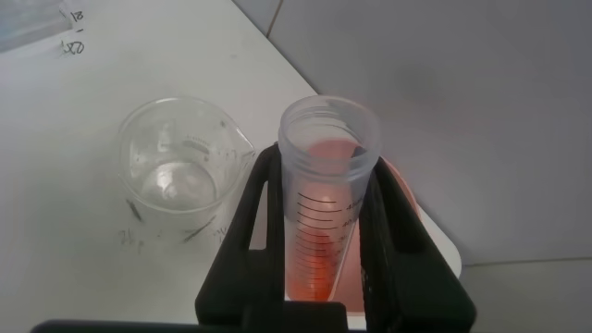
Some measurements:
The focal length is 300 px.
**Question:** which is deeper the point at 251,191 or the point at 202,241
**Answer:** The point at 202,241.

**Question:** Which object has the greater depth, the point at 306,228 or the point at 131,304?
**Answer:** The point at 131,304.

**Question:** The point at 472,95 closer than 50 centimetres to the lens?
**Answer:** Yep.

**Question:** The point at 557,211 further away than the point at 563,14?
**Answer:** Yep.

